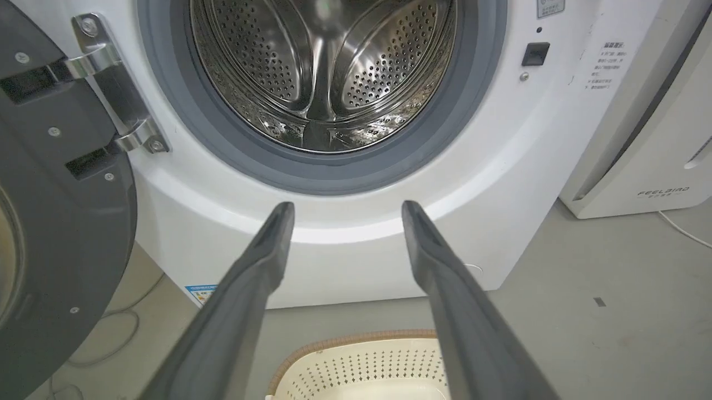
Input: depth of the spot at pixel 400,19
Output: 57.8 cm
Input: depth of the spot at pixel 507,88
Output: 29.2 cm
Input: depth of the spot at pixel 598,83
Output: 27.0 cm
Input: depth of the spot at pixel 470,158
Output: 35.3 cm
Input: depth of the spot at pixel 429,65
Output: 63.3 cm
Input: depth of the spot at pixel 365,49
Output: 61.1 cm
